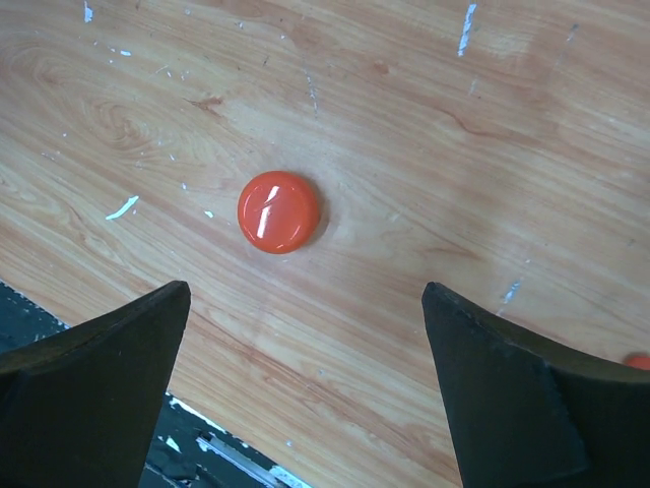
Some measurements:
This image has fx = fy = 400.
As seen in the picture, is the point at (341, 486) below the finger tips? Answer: yes
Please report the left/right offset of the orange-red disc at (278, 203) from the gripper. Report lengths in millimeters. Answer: 18 millimeters left
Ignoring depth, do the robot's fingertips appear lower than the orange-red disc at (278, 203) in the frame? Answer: yes
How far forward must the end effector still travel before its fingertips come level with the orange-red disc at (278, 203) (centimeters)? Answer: 8.1 centimeters
